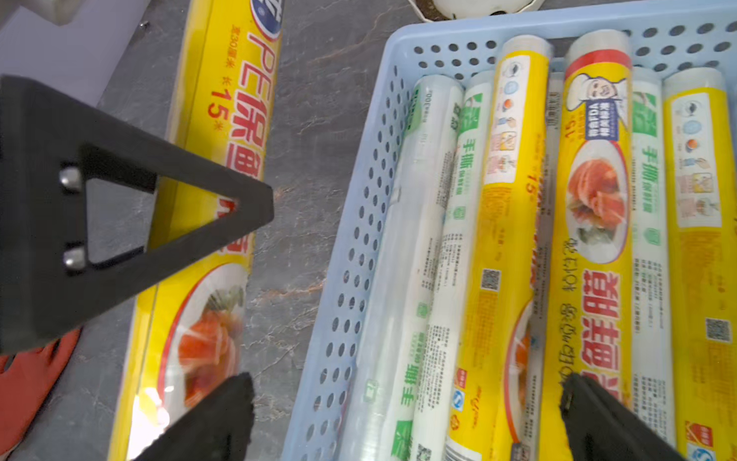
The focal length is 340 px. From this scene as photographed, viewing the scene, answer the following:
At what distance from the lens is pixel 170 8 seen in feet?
1.98

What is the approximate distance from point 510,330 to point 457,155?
135mm

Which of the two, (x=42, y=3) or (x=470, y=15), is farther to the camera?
(x=470, y=15)

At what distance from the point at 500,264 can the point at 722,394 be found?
0.417 ft

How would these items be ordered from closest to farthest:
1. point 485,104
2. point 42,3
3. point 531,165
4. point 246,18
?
point 42,3, point 246,18, point 531,165, point 485,104

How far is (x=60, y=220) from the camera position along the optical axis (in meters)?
0.09

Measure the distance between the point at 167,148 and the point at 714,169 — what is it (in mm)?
287

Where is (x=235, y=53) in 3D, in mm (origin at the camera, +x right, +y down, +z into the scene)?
(-54, -69, 141)

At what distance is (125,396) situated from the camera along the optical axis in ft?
0.43

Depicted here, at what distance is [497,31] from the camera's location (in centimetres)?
23.3

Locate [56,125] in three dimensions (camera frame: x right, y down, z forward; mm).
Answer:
(-74, -24, 87)

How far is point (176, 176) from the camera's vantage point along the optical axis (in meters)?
0.11

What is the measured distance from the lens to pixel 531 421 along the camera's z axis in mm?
174

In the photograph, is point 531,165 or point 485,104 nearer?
point 531,165

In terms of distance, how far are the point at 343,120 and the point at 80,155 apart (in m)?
0.30

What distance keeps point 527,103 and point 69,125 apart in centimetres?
21.7

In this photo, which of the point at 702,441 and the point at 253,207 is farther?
the point at 702,441

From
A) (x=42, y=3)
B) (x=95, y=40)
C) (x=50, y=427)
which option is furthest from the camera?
(x=95, y=40)

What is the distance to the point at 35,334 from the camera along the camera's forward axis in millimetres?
87

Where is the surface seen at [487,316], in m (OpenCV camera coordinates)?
(0.066, 0.043, 0.179)

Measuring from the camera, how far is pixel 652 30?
195 millimetres

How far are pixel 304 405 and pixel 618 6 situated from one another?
308 mm

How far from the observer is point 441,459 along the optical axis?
0.18 meters
